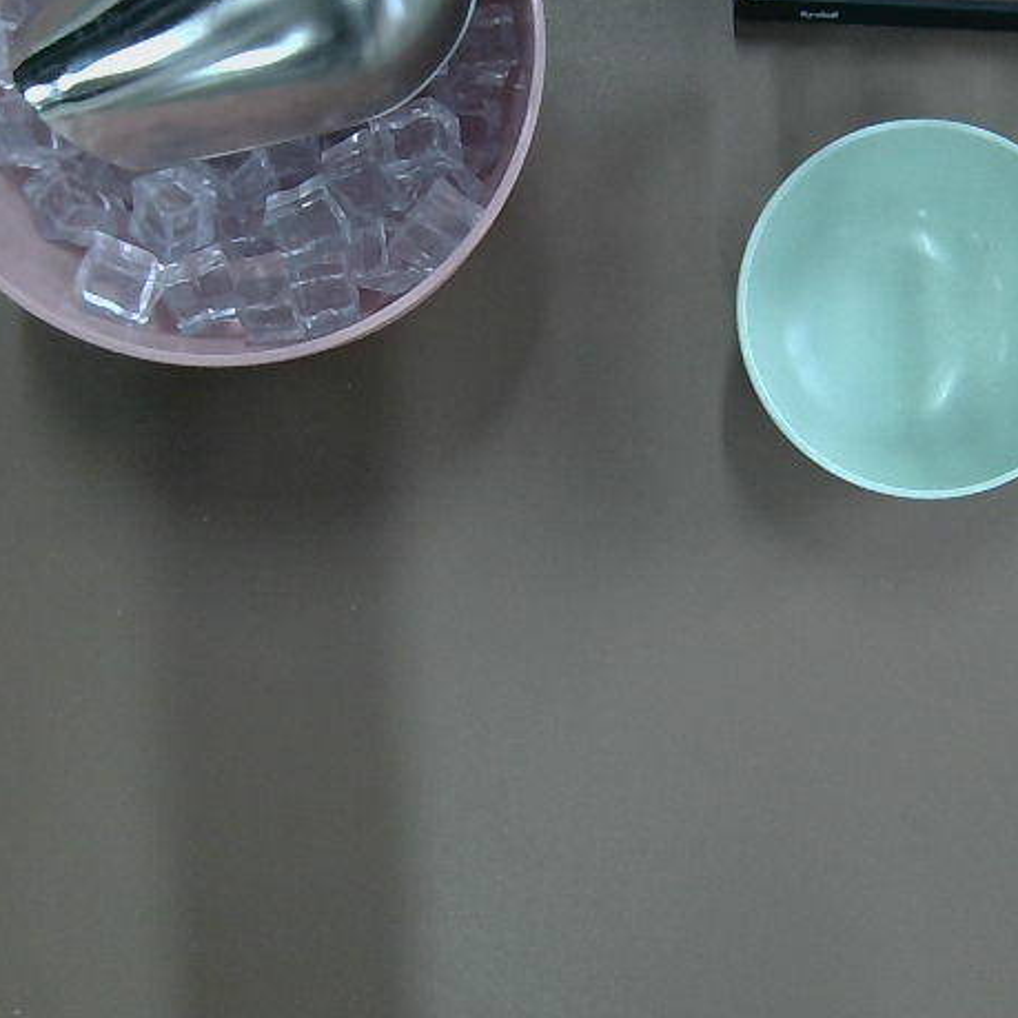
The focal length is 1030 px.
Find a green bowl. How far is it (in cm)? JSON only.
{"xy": [930, 291], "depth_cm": 41.3}
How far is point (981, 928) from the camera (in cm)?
41.3
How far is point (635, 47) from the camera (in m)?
0.42
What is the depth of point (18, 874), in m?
0.39
